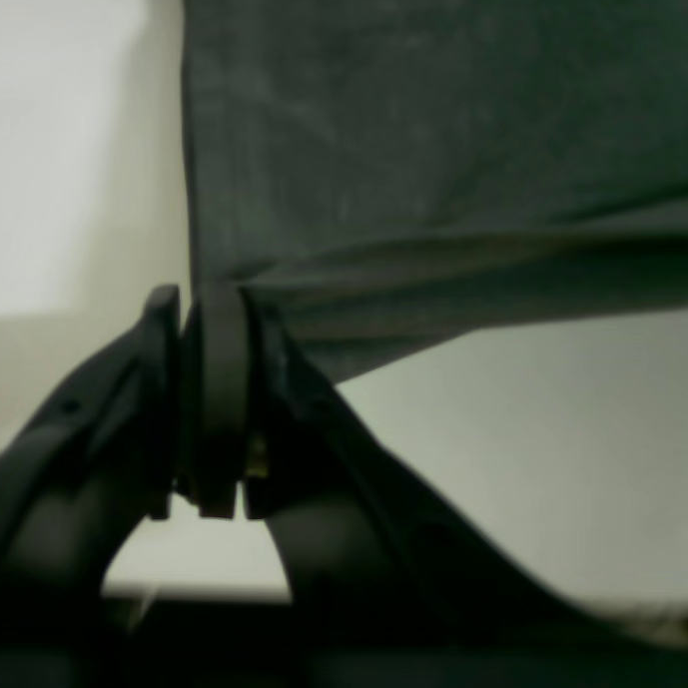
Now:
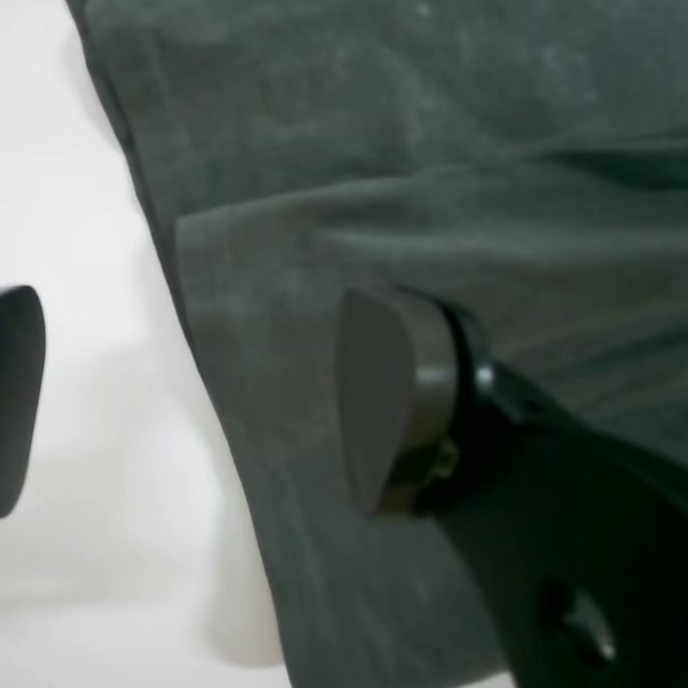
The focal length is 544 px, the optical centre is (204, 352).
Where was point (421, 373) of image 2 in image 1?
moved
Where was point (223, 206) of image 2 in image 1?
out of view
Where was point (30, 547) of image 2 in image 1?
out of view
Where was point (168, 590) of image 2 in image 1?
[55, 208]
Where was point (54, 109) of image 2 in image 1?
out of view
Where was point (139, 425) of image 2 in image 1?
[42, 18]
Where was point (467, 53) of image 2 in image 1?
out of view
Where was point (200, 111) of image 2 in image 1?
out of view
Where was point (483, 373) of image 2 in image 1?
on the gripper
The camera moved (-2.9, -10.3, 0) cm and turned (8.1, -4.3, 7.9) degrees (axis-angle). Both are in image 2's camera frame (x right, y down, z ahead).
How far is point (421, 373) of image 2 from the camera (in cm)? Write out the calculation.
In image 1: it moved, so can't triangulate
Depth ≈ 7.4 cm
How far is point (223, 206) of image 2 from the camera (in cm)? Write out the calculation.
In image 1: out of view, so can't triangulate
Depth ≈ 17.1 cm
